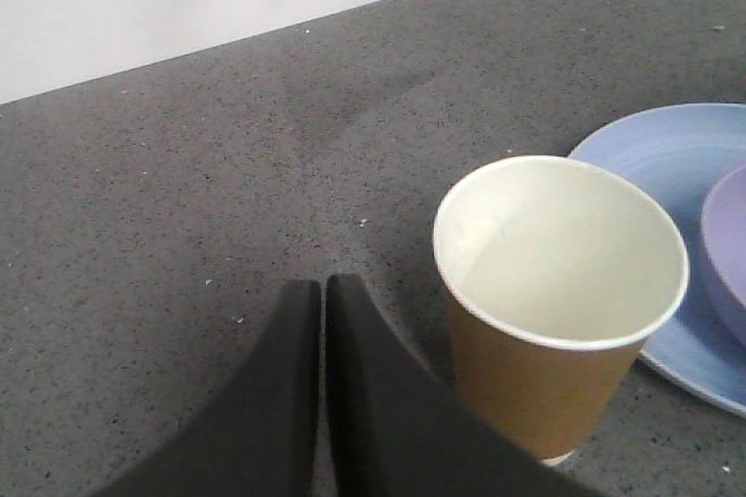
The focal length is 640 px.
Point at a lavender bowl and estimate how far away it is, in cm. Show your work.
Pixel: (725, 205)
Edges: (723, 175), (723, 322)
Size in the image = 322 − 175 = 147 px
Real size ≈ 7.6 cm
Distance from the camera = focal length × real size / size in the image = 640 × 7.6 / 147 = 33.1 cm
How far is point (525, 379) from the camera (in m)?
0.232
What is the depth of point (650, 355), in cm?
30.5
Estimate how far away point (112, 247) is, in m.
0.427
